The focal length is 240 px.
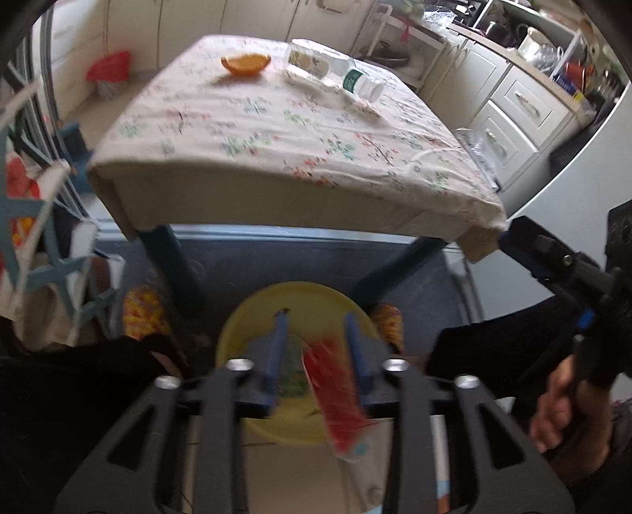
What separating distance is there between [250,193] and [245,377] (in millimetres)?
148

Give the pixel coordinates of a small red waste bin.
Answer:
(108,71)

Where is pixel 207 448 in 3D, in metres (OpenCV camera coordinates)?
(-0.026, 0.046, 0.041)

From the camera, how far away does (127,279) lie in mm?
463

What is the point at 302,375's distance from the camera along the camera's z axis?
1.411 ft

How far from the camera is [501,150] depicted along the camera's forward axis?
0.637m

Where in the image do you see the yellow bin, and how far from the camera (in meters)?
(236, 328), 0.285 meters

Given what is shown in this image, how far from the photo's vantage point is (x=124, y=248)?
19.46 inches

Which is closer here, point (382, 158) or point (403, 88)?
point (382, 158)

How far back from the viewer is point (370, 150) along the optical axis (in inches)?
8.84

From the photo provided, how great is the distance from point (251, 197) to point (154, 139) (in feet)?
0.327

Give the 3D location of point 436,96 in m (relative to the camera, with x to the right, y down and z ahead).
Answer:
(0.615, -0.810, 0.916)

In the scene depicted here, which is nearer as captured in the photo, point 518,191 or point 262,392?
point 262,392

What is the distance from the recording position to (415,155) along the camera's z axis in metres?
0.252

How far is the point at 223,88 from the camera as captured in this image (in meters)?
0.222

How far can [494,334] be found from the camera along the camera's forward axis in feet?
0.911

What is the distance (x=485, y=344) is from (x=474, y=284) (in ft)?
1.568

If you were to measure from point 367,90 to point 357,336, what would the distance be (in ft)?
1.015

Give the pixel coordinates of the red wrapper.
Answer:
(336, 395)

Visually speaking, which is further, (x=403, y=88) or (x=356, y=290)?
(x=356, y=290)
